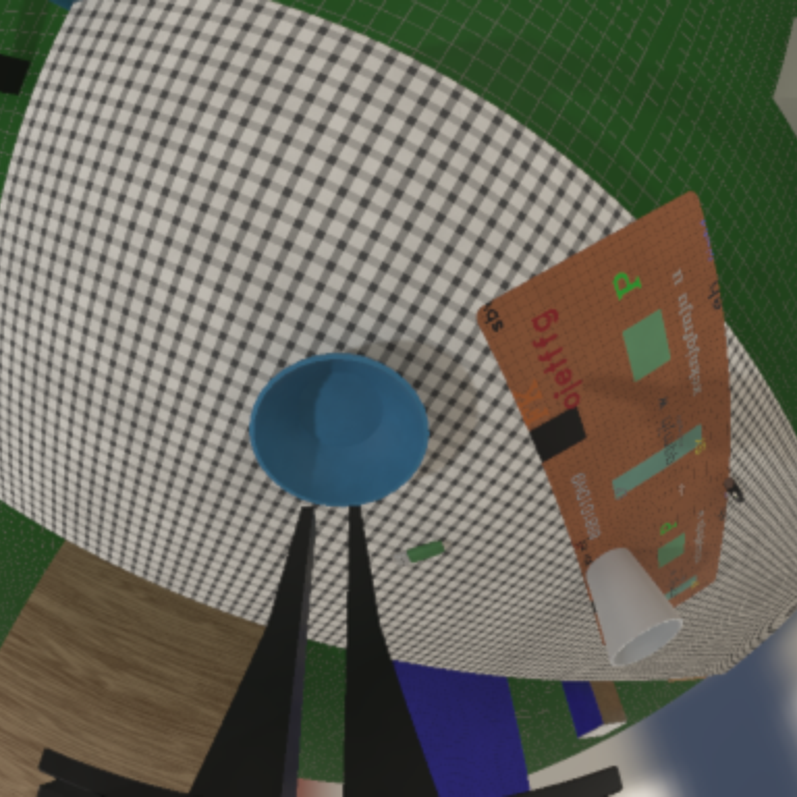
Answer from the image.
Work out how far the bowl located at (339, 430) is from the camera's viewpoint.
~28.8 cm
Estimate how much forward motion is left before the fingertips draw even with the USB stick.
~14.1 cm
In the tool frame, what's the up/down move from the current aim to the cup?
21.7 cm down
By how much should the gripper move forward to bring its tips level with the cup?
~7.0 cm
